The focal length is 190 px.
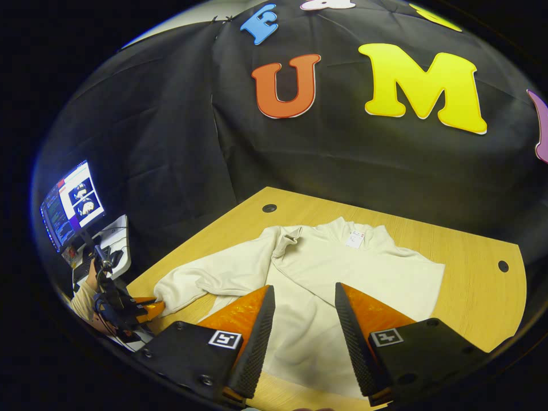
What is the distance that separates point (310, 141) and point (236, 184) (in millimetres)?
571

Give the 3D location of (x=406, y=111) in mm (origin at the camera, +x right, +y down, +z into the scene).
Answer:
(338, -297, 335)

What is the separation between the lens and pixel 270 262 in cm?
43.6

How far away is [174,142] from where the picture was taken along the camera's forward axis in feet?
2.627

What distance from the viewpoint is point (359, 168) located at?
0.532 m

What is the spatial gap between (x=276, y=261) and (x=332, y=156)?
1.388ft

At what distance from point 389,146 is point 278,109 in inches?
17.26

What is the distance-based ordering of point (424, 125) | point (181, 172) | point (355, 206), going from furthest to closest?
point (181, 172) → point (355, 206) → point (424, 125)

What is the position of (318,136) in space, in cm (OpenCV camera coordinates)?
(14.4, -27.1, 57.8)

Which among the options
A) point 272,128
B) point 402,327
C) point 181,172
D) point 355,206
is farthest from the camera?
point 181,172

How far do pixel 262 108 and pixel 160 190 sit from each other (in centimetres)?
73.5

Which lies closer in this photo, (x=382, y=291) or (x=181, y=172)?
(x=382, y=291)

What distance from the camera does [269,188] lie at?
873mm

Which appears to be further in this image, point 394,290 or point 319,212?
point 319,212

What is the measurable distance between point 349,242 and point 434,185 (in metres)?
0.325

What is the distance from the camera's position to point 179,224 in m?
1.030

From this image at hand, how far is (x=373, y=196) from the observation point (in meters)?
0.544

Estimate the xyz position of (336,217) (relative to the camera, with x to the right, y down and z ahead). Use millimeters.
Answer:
(201, 43, 567)

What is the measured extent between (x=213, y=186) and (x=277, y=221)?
542mm

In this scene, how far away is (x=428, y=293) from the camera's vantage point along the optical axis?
225 millimetres

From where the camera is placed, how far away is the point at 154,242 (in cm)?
99.6

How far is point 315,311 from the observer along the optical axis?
0.899ft

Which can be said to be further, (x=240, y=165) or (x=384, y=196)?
(x=240, y=165)
